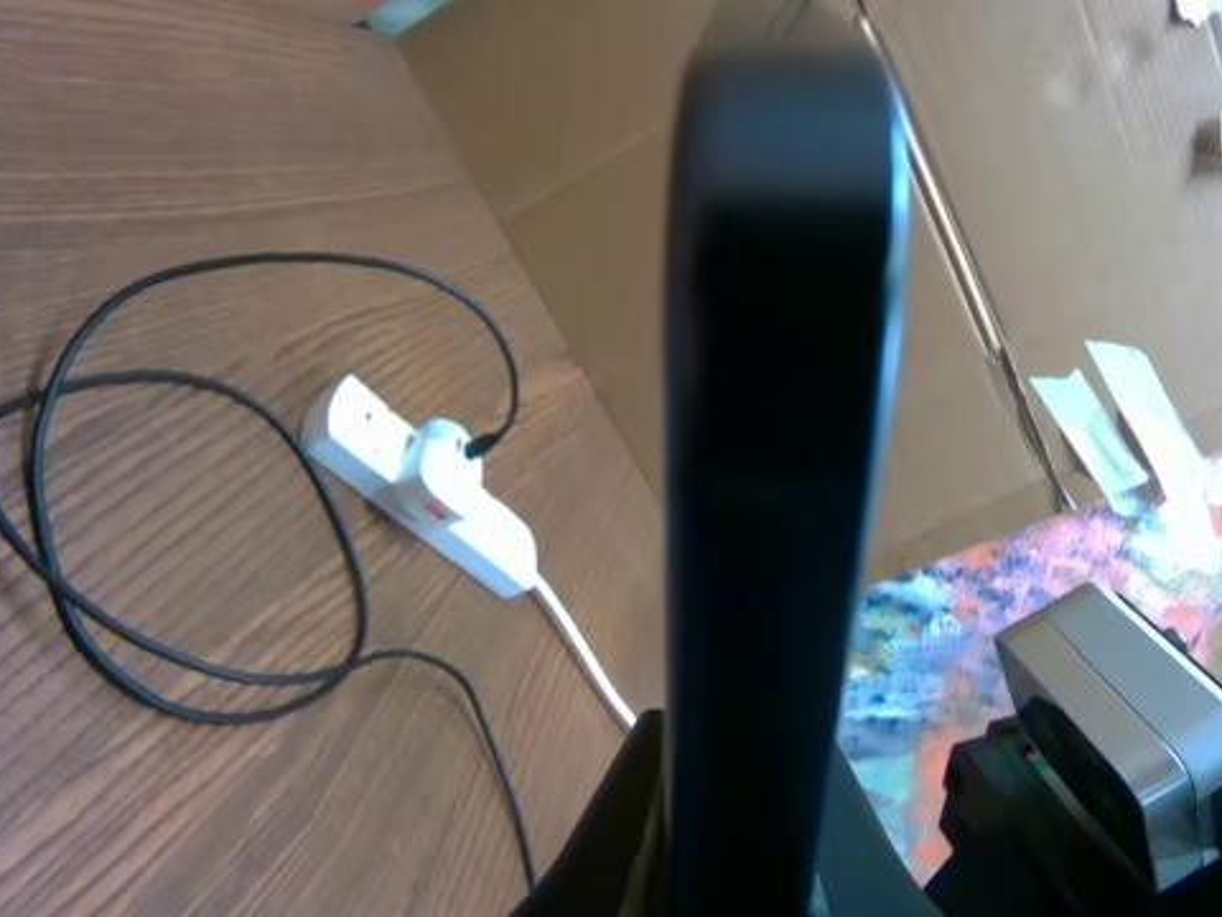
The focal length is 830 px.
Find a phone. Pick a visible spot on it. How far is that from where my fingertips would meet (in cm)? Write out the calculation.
Where the fingertips would meet: at (691, 753), depth ≈ 9.5 cm
Phone: at (787, 436), depth ≈ 4.4 cm
Forward = object depth − fingertip depth = 4.4 − 9.5 = -5.1 cm
Right of the fingertips ≈ 0.6 cm
Down from the fingertips ≈ -3.5 cm
Distance = √(forward² + right² + down²) = √((-5.1)² + 0.6² + (-3.5)²) = 6.2 cm
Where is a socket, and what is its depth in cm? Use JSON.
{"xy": [434, 485], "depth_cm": 51.7}
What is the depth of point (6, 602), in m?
0.315
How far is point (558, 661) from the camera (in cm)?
66.6
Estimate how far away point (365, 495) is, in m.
0.528
